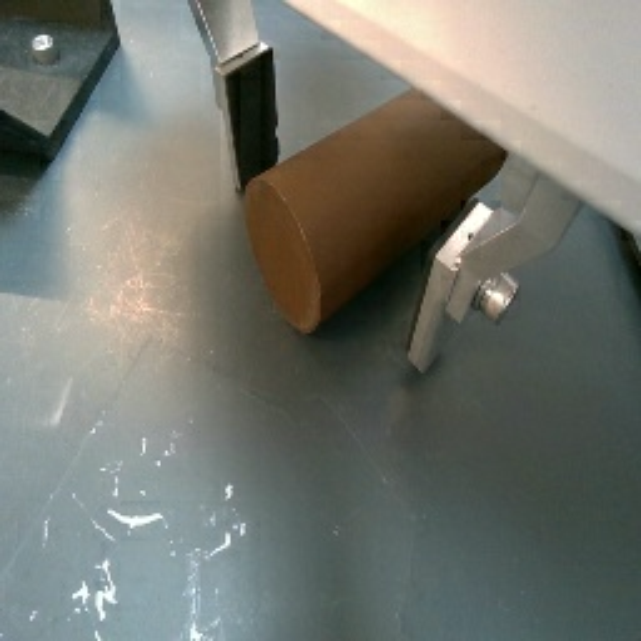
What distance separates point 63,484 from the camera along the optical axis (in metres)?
0.108

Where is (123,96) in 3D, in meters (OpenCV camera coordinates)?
(-0.094, -0.083, 0.191)

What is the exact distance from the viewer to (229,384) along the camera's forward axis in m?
0.126

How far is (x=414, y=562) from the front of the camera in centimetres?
10.7

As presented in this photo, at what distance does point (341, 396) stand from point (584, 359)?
9.2 cm

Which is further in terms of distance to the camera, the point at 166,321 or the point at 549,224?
the point at 166,321

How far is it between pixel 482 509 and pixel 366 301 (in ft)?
0.210

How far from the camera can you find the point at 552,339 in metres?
0.145

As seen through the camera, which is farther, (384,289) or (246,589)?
(384,289)

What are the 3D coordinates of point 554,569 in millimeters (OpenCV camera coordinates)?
(68, 52, 108)

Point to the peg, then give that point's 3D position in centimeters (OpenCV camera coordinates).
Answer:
(379, 209), at (2.0, -2.6, 11.9)

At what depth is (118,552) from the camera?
10.2cm

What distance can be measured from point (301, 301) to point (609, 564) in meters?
0.105

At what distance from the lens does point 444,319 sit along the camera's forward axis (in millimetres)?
117

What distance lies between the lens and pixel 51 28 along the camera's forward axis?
200mm

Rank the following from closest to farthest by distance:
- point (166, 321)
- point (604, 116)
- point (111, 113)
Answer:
point (604, 116), point (166, 321), point (111, 113)

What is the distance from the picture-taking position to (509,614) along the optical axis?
0.103 metres

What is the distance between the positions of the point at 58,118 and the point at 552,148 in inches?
7.46
